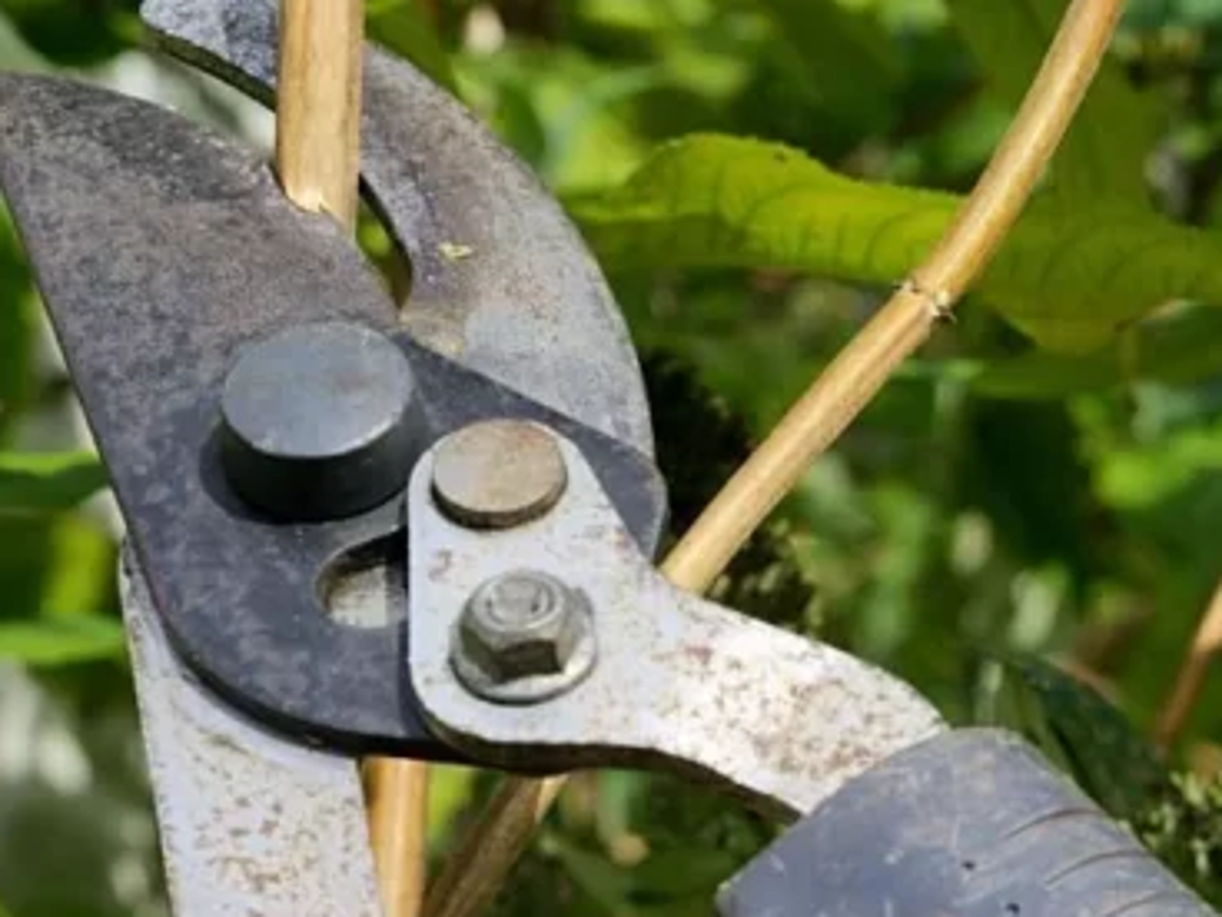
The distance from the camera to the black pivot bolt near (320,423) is 24.7 inches.
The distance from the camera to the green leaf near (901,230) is 30.1 inches.
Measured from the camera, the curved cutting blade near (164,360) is 25.7 inches away.
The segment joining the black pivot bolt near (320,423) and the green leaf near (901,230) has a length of 6.2 inches.
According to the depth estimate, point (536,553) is 24.2 inches from the camera.
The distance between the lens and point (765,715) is 23.7 inches.
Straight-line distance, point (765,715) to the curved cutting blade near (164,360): 3.5 inches.
